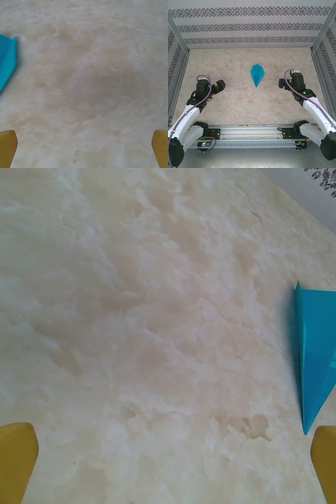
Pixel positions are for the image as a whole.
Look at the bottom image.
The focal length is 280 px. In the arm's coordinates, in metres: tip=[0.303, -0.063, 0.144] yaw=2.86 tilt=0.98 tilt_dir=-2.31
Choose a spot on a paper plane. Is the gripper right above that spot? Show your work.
Paper plane: at (319, 352)
Spot straight below the gripper: (71, 443)
Gap right in the picture ≈ 0.287 m
Gap up in the picture ≈ 0.114 m
Picture right, in the arm's axes = (cos(yaw), sin(yaw)) = (cos(2.86), sin(2.86)) = (-0.961, 0.278)
Picture up, in the arm's axes = (-sin(yaw), cos(yaw)) = (-0.278, -0.961)
Move = gap right × picture right + gap up × picture up = 0.287 × (-0.961, 0.278) + 0.114 × (-0.278, -0.961) = (-0.307, -0.030) m
Goal = tip + move = (0.303, -0.063) + (-0.307, -0.030) = (-0.004, -0.093) m
Distance to move = √((-0.307)² + (-0.030)²) = 0.308 m
Lined up (within 0.02 m)? 0.308 ≥ 0.02, so no
